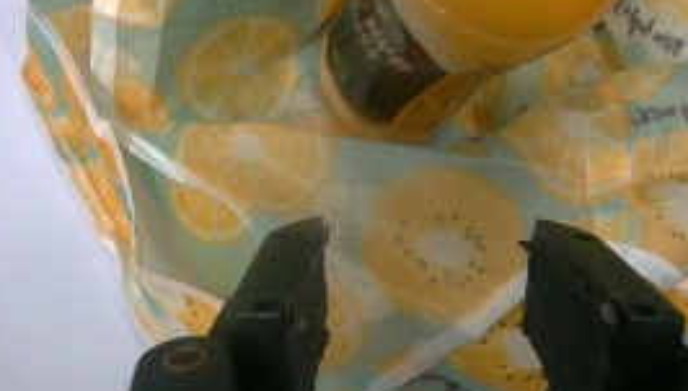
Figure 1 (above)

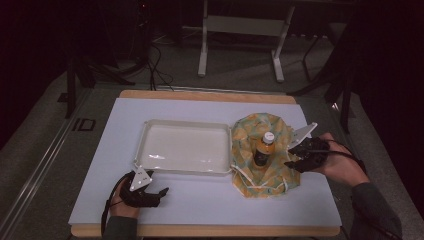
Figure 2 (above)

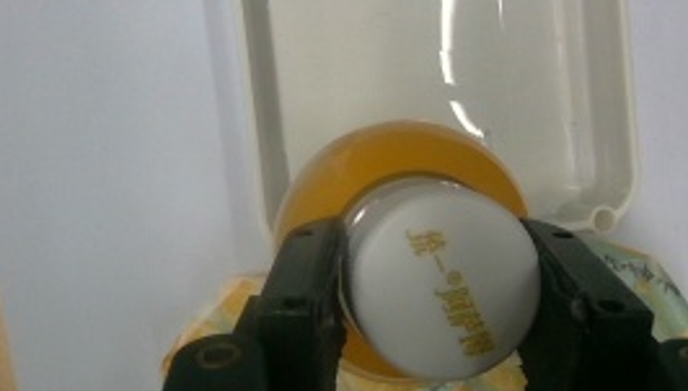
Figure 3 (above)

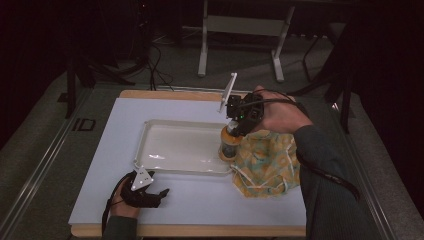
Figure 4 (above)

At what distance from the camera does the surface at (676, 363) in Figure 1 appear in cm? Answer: 6.9
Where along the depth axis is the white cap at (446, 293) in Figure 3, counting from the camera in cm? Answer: 8.8
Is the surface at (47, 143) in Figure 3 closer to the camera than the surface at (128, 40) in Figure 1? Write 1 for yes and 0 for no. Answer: 0
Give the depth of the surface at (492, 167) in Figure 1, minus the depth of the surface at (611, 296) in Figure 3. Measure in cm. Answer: 8.3
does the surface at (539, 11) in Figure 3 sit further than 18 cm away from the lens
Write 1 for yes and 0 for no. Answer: 1
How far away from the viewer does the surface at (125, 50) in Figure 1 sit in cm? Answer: 18.5
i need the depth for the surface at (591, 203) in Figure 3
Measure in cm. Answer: 31.9
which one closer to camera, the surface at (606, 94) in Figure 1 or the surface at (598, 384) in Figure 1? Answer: surface at (598, 384) in Figure 1
